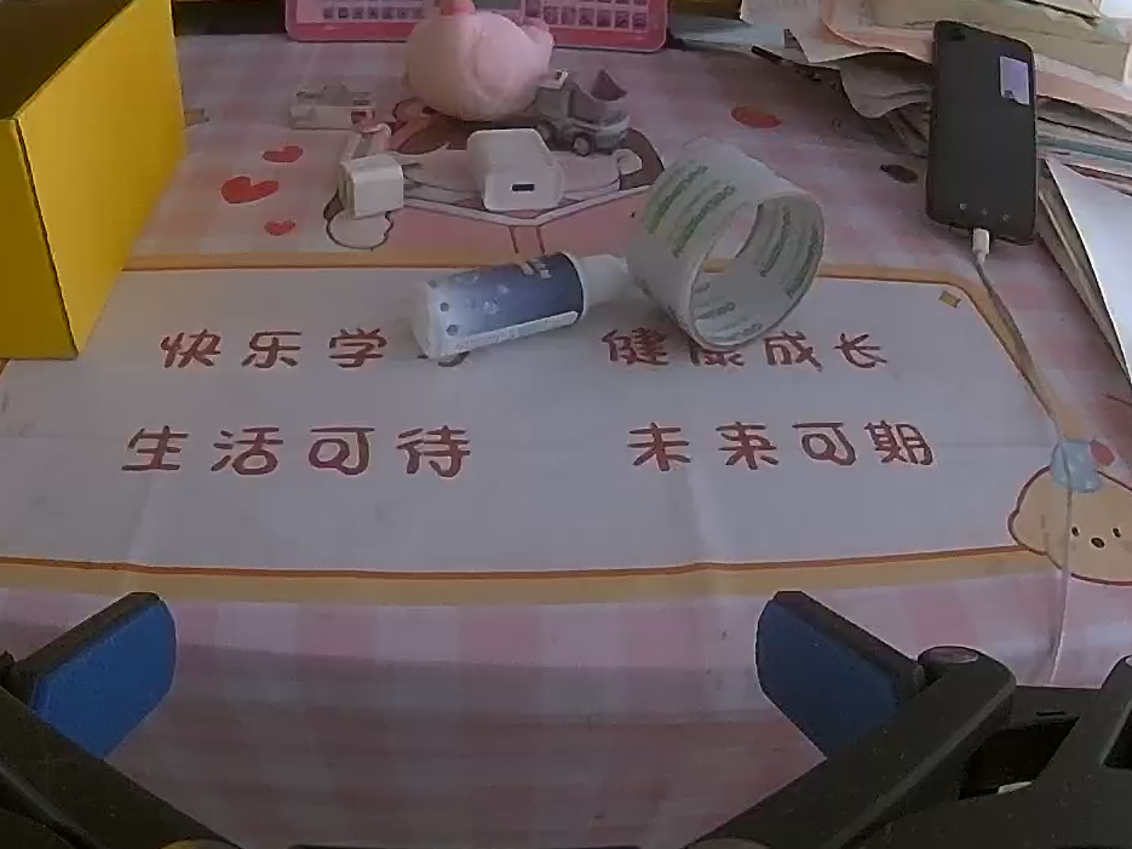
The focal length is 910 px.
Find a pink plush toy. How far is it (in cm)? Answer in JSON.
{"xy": [481, 58], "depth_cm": 52.3}
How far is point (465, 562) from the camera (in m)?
0.30
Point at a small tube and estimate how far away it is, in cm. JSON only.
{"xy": [511, 304], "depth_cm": 37.7}
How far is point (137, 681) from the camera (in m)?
0.11
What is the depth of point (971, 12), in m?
0.53
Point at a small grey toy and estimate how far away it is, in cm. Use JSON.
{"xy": [584, 113], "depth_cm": 53.4}
